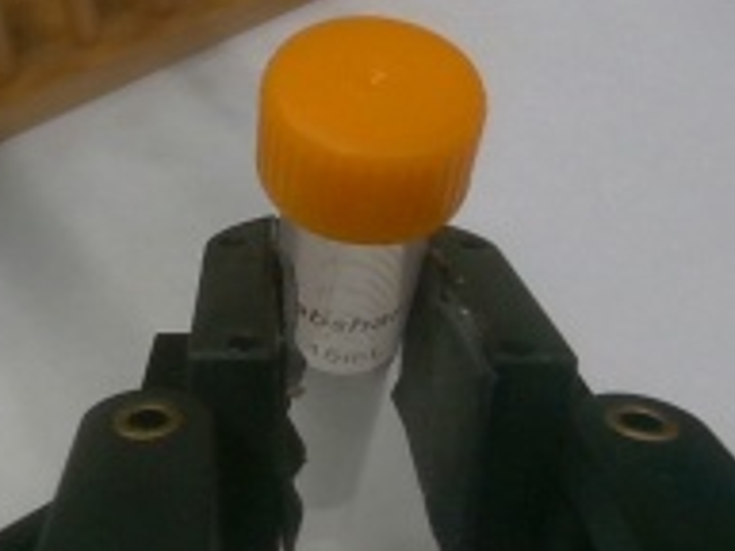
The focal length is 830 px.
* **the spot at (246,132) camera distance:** 27 centimetres.
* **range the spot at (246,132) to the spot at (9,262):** 9 centimetres.
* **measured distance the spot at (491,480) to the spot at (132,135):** 22 centimetres.
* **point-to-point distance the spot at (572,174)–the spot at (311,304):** 21 centimetres.
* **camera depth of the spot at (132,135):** 27 centimetres.
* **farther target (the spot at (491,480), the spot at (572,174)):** The spot at (572,174).
